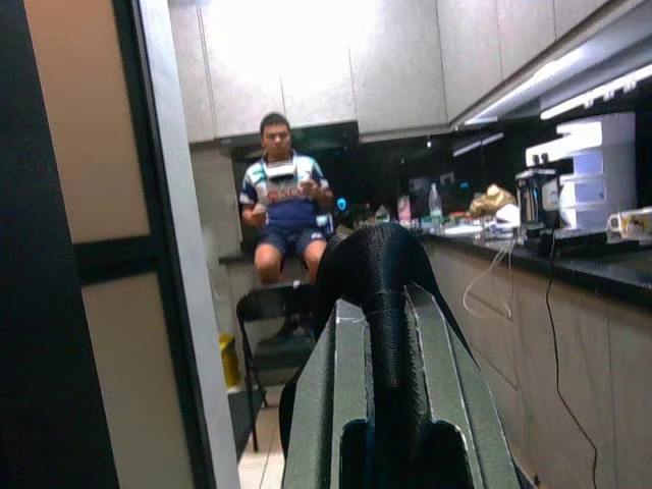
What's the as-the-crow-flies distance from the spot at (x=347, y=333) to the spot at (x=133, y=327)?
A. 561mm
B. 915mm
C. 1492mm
B.
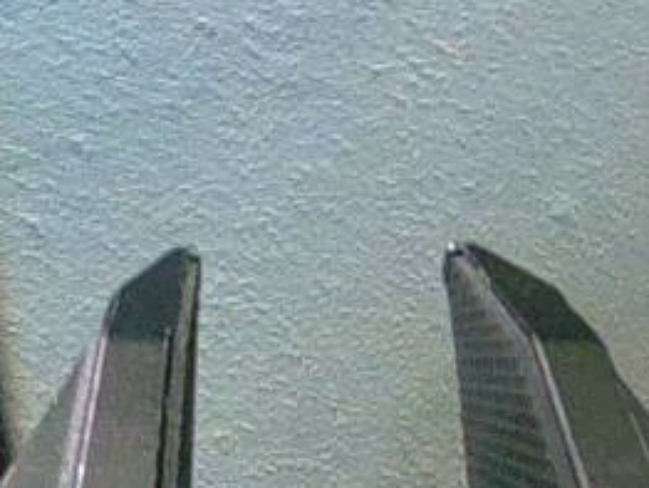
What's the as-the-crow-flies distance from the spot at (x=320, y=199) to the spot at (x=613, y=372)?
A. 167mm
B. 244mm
B.
